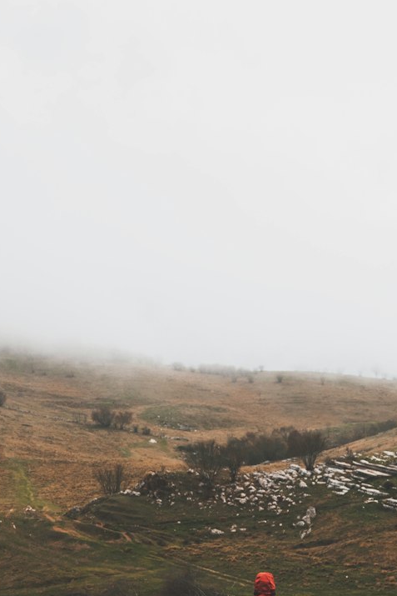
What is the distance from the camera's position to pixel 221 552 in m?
65.2

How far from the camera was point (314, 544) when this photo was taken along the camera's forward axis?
63.3m

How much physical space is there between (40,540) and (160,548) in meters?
15.1

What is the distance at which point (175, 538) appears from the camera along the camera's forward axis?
232 feet

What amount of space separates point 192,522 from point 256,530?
9.33 m

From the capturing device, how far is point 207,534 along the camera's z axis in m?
70.7

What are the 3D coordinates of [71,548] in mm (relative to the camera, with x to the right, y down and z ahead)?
(-15145, 30340, 68046)

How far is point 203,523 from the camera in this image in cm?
7375

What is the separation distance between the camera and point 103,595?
162 ft

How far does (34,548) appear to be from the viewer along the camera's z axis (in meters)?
68.8

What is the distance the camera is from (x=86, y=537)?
71.8 meters

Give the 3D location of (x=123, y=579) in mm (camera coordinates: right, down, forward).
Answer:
(-7567, 28360, 55806)

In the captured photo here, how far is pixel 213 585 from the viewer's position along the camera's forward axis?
5218 cm

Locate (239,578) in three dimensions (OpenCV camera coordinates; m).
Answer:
(4.03, 29.28, 57.00)
